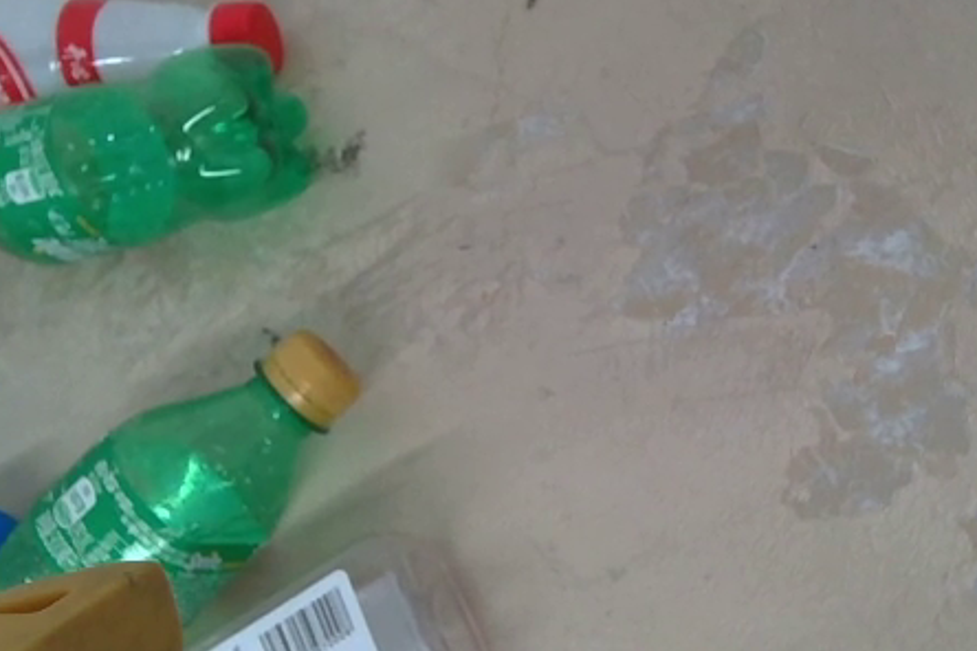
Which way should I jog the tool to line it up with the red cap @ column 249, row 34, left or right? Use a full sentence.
Horizontally, the red cap @ column 249, row 34 is offset from the gripper to the left.
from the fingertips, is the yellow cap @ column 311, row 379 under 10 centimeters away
No
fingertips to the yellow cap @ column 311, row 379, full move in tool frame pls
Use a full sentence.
The fingertips will meet the yellow cap @ column 311, row 379 after a gripper-frame move of 9 centimeters to the left, 7 centimeters down and 16 centimeters forward.
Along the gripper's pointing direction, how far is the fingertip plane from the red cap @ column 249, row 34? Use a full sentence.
In the pointing direction, the distance still to close between the jaws and the red cap @ column 249, row 34 is 27 centimeters.
